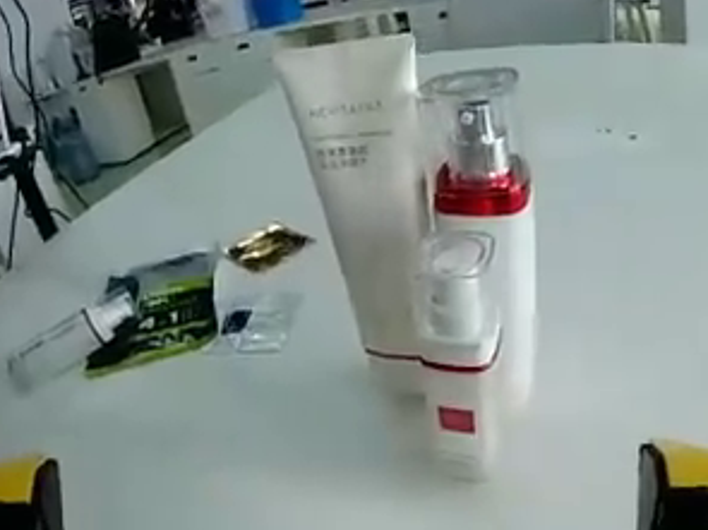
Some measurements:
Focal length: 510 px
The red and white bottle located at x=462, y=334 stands 12.1 cm high.
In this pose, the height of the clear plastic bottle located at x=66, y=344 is 2.9 cm.
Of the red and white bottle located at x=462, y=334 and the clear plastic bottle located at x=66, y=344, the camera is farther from the clear plastic bottle.
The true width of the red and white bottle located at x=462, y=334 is 2.7 cm.
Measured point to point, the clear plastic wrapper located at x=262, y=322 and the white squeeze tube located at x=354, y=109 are 20.5 cm apart.
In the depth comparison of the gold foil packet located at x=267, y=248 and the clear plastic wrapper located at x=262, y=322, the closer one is the clear plastic wrapper.
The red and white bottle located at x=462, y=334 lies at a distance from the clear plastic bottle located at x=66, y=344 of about 31.7 cm.
